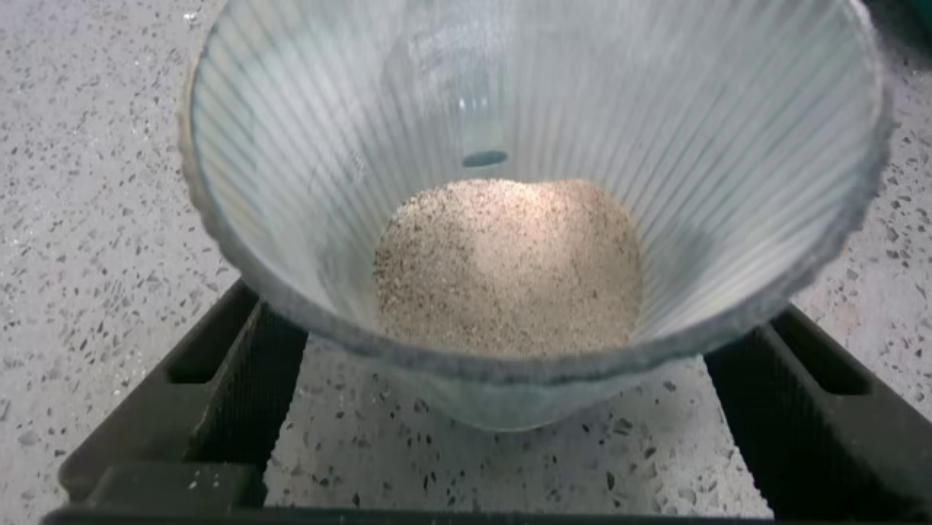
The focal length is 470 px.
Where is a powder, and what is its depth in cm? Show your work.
Position in the image: (510, 263)
Endpoints: (374, 269), (640, 269)
Size in pixels = 640 - 374 = 266 px
Real size ≈ 8.9 cm
Distance from the camera = focal length * real size / size in pixels = 470 * 8.9 / 266 = 15.7 cm
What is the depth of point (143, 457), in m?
0.064
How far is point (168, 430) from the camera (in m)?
0.067
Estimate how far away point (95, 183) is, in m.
0.193
